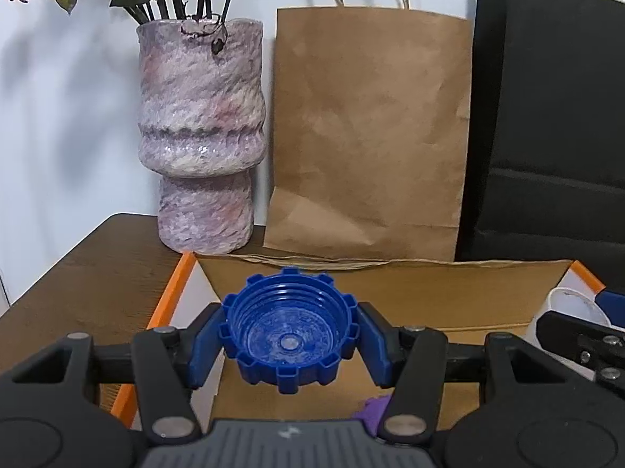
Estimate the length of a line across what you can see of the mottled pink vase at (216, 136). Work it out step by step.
Real size ≈ 12.2 cm
Endpoints: (142, 138), (264, 136)
Apparent size = √((264 - 142)² + (138 - 136)²) = 122 px
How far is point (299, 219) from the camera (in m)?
0.43
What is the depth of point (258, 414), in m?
0.23
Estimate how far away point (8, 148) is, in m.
0.53
